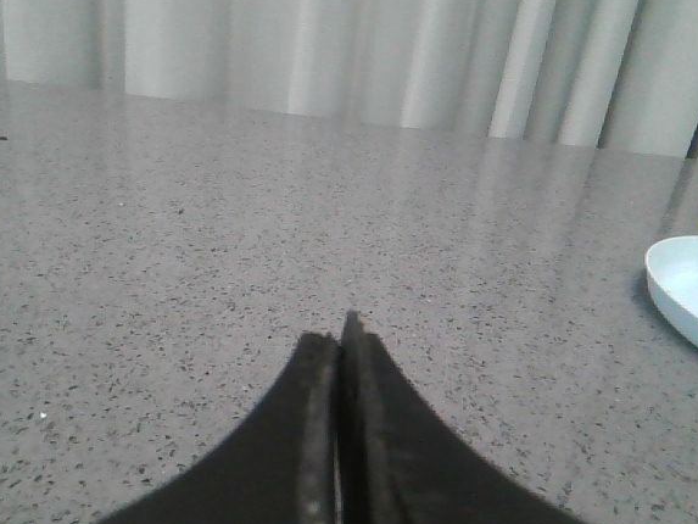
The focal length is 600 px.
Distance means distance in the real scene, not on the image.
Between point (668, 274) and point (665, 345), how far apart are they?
7.7 cm

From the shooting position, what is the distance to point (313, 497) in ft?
0.218

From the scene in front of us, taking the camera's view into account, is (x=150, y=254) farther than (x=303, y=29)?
No

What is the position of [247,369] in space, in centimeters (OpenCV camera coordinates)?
(-4.1, 4.4, 24.7)

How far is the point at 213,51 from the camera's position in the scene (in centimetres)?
65.0

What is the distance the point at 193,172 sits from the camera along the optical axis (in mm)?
450

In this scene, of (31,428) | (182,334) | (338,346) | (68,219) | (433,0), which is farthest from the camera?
(433,0)

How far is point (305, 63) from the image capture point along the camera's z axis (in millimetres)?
654

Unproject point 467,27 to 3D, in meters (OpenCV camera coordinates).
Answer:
(0.131, -0.261, 0.660)

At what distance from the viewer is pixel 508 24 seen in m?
0.662

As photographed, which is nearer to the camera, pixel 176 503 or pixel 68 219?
pixel 176 503

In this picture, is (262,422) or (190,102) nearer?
(262,422)

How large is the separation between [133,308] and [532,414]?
18.0 cm

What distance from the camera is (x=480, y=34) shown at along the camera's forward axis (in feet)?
2.197

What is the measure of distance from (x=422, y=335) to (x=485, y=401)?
49 millimetres

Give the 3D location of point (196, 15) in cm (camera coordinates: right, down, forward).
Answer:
(-16.2, -26.2, 62.8)

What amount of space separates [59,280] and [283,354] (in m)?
0.118

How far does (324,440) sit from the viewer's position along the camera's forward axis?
8.1 centimetres

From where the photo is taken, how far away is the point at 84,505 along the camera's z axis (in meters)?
0.180

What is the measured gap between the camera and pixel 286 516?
0.062m

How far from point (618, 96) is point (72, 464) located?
2.373 feet

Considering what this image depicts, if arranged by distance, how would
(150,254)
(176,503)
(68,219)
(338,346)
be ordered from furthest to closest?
(68,219), (150,254), (338,346), (176,503)

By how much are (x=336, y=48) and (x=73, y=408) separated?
53.4 centimetres
